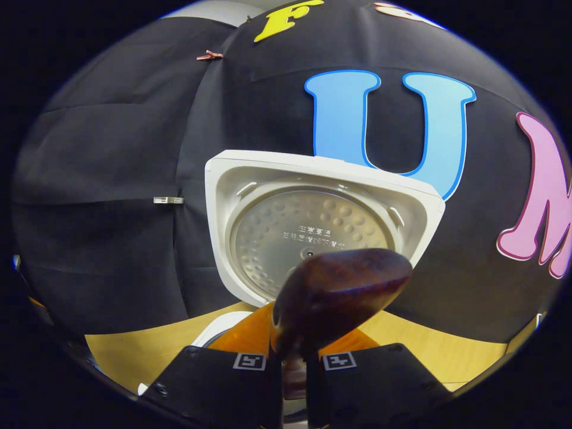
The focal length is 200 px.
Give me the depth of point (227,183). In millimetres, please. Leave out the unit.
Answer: 168
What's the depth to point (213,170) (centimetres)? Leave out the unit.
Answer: 15.9
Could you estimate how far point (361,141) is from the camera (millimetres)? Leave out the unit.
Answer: 287
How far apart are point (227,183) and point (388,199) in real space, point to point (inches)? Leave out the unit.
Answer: 5.6
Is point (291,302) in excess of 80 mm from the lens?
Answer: No.
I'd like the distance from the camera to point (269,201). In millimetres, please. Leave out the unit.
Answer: 174
